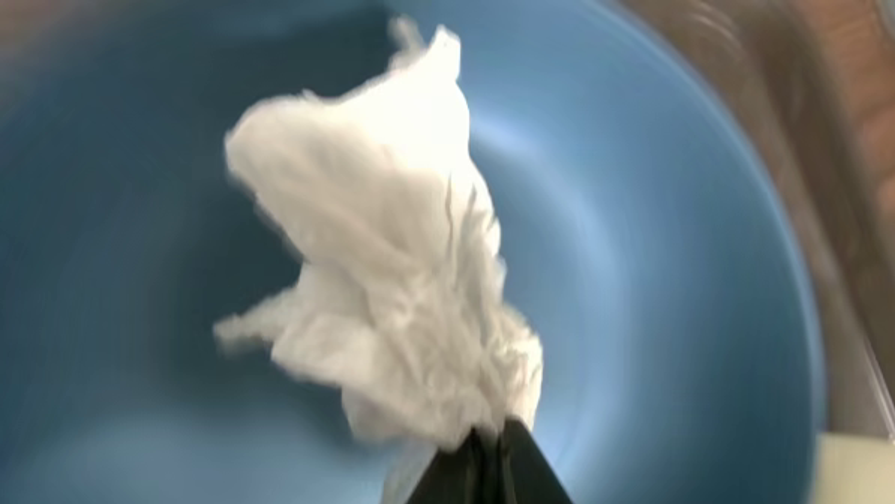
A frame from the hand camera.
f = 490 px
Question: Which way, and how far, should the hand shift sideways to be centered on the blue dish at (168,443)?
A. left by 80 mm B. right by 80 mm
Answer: A.

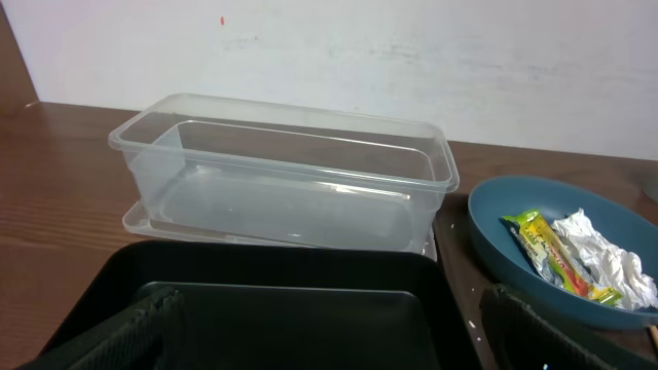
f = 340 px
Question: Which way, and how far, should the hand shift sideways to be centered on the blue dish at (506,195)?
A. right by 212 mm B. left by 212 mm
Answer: A.

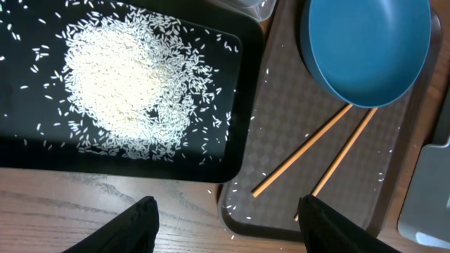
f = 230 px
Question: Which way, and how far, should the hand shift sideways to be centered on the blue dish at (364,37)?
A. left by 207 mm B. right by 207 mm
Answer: B.

